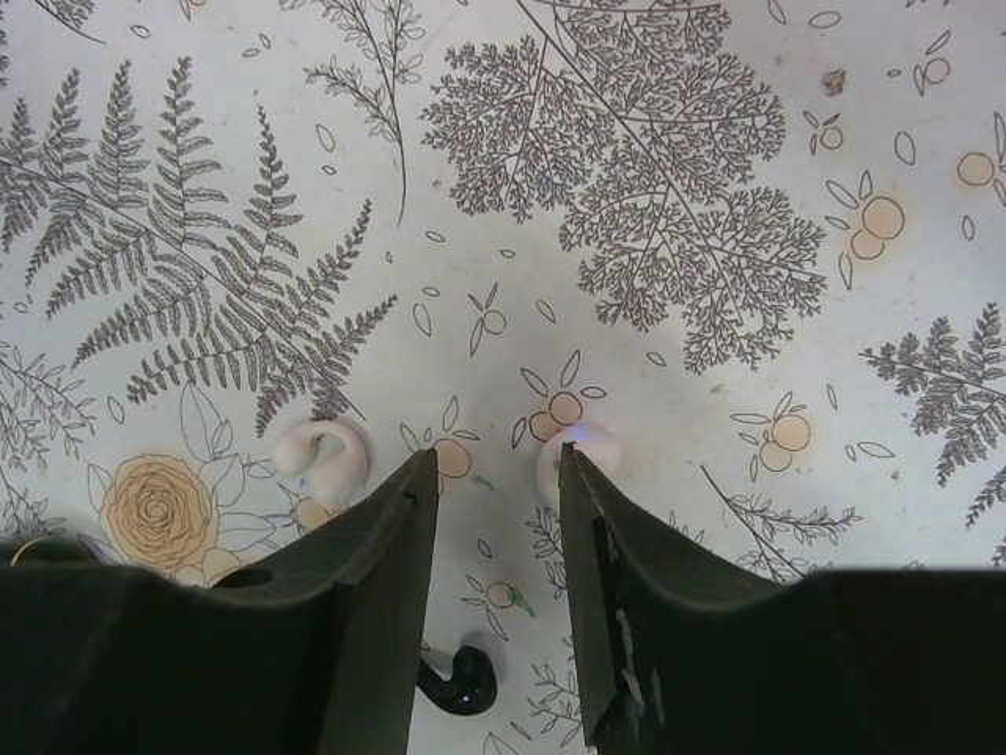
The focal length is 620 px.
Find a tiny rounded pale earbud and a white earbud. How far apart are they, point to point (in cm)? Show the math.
Tiny rounded pale earbud: at (588, 436), depth ≈ 17.4 cm
White earbud: at (337, 478), depth ≈ 18.4 cm
Difference across the image ≈ 7.5 cm
Depth difference = 18.4 − 17.4 = 1.0 cm
Total distance = √(difference across the image² + depth difference²) = √(7.5² + 1.0²) = 7.6 cm
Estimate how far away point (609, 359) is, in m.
0.171
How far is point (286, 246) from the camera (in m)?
0.183
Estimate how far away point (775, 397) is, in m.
0.165
